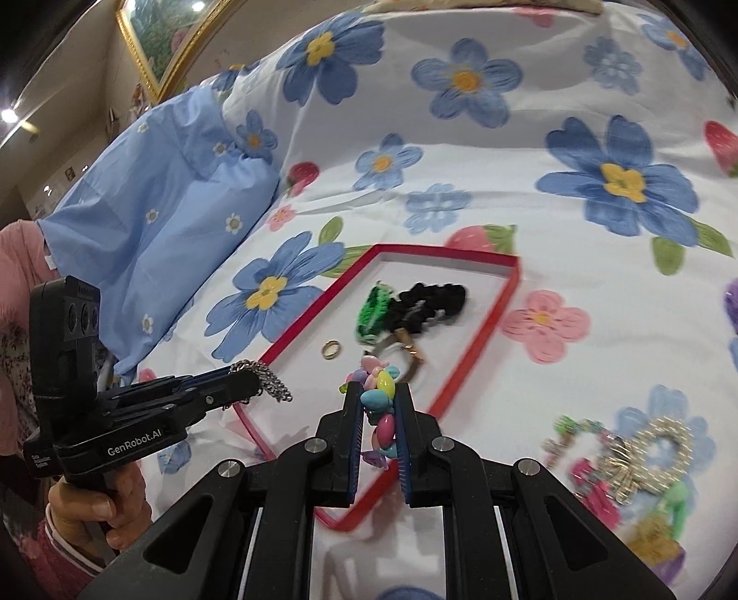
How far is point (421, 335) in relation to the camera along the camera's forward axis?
0.28m

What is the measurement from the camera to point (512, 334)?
0.23 metres

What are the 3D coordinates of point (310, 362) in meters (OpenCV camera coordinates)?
(-0.073, 0.052, 0.315)

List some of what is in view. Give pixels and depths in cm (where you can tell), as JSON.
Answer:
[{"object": "blue pillow", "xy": [161, 221], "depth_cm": 58.8}, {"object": "red-rimmed tray", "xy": [470, 350], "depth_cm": 21.0}, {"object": "pastel bead bracelet", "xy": [380, 401]}]

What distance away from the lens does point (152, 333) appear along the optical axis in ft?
1.59

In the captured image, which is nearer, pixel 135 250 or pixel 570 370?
pixel 570 370

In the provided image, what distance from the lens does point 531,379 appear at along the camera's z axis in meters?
0.20

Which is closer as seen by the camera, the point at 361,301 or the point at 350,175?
the point at 361,301

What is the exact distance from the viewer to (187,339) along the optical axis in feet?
1.48

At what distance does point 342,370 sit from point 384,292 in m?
0.10

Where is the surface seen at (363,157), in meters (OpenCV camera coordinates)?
(-0.022, -0.323, 0.515)

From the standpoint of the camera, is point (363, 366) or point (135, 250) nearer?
point (363, 366)

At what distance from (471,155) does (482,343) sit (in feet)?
1.14

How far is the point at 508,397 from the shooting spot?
0.19 m

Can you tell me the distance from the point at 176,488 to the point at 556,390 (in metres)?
0.36

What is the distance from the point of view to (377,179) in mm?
486

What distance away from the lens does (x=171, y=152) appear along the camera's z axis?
585 mm

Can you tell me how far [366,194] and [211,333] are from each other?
37.0cm
